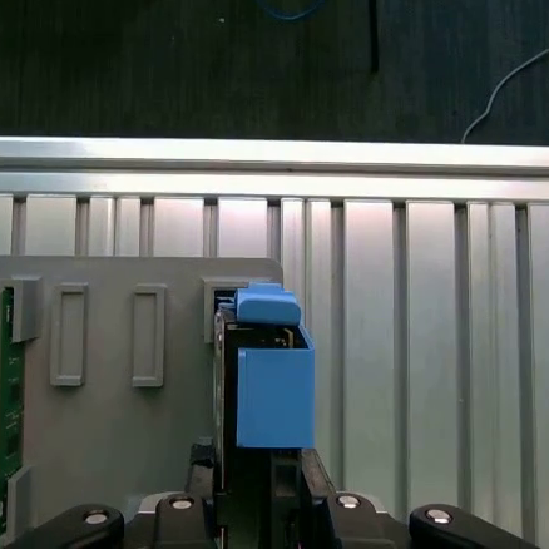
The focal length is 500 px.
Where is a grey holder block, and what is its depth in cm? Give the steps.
Pixel: (151, 295)
Opposite edges: (148, 386), (150, 285)
Apparent size = √((150 - 148)² + (386 - 285)²) = 101 px
Real size ≈ 5.8 cm
Distance = focal length × real size / apparent size = 500 × 5.8 / 101 = 28.7 cm
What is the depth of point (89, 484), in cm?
28.9
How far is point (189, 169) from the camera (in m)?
0.313
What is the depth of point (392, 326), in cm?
30.7
